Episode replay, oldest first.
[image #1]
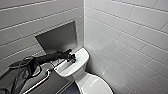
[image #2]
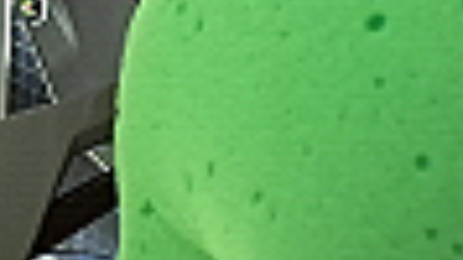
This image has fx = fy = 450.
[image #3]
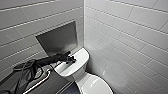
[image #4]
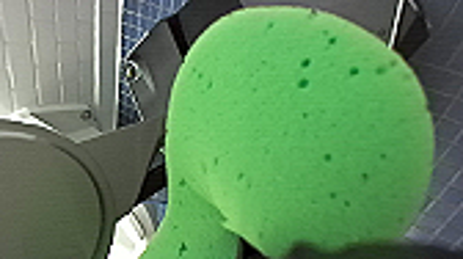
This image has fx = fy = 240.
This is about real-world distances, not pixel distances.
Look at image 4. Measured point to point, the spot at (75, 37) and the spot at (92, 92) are 26 cm apart.
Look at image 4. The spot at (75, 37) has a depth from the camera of 105 cm.
